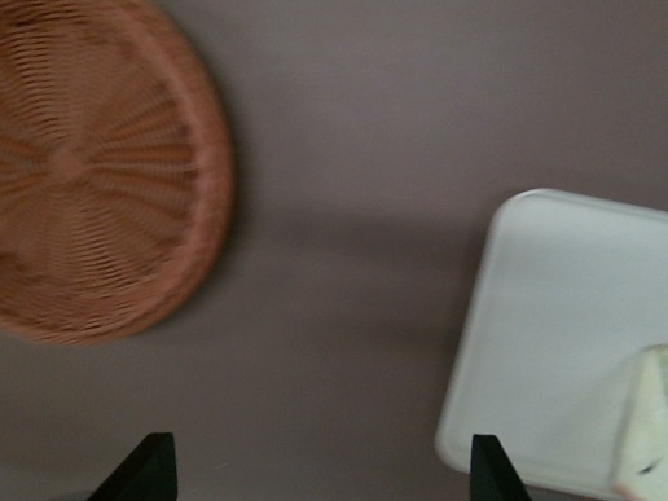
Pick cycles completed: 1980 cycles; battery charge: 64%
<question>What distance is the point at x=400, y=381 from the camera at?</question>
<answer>44.9 centimeters</answer>
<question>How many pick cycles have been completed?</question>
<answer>A total of 1980 cycles have been completed.</answer>
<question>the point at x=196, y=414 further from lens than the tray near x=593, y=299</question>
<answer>yes</answer>
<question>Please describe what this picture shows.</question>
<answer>The picture shows a round brown woven basket and a white rounded-corner tray with a pale object on it, resting on a grey-brown surface, with two dark gripper fingers at the bottom edge.</answer>
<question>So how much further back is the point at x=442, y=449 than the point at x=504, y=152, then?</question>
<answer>6.2 centimeters</answer>
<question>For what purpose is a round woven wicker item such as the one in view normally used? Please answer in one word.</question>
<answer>Holding</answer>
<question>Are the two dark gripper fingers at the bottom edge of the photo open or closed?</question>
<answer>The gripper fingers are open.</answer>
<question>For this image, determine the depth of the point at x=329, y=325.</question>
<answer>44.7 centimeters</answer>
